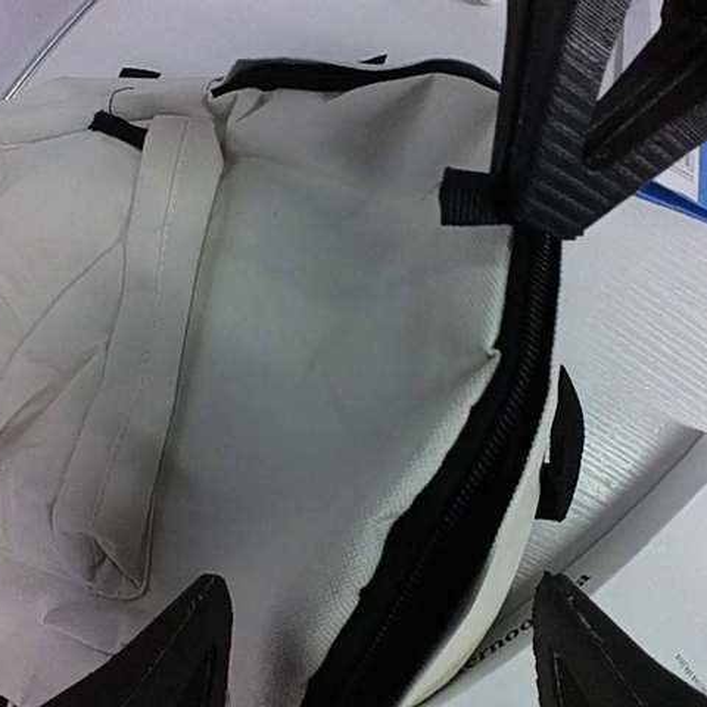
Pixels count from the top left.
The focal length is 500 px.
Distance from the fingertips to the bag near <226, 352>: 0.158 m.
